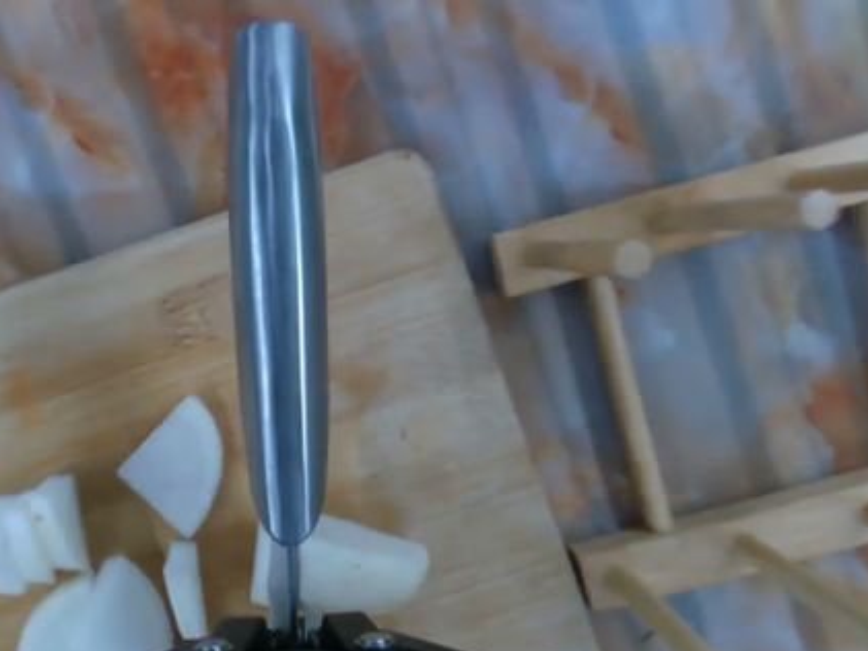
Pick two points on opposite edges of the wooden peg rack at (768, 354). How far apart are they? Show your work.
Real size ≈ 14.4 cm
Endpoints: (720, 173), (840, 621)
Apparent size = sqrt((840 - 720)^2 + (621 - 173)^2) = 464 px
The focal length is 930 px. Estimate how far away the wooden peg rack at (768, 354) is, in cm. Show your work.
Distance = focal length * real size / apparent size = 930 * 14.4 / 464 = 28.9 cm
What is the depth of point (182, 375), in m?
0.311
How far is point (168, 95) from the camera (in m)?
0.317
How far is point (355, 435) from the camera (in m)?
0.311
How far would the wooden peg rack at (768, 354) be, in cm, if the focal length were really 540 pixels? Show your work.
Distance = focal length * real size / apparent size = 540 * 14.4 / 464 = 16.8 cm
